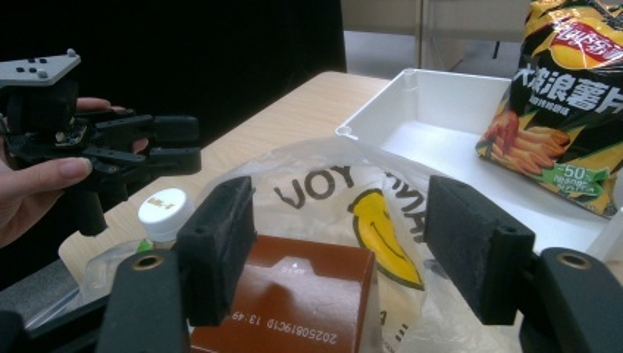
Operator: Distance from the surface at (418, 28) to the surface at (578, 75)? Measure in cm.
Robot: roughly 150.1 centimetres
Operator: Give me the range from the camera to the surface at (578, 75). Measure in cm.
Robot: 27.4 centimetres or so.
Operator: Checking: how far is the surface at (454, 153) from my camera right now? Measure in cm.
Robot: I'd estimate 42.3 centimetres.
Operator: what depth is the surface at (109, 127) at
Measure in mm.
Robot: Approximately 285 millimetres.
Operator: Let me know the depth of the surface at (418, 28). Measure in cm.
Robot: It's about 159.1 centimetres away.
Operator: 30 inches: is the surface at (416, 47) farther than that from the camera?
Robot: Yep
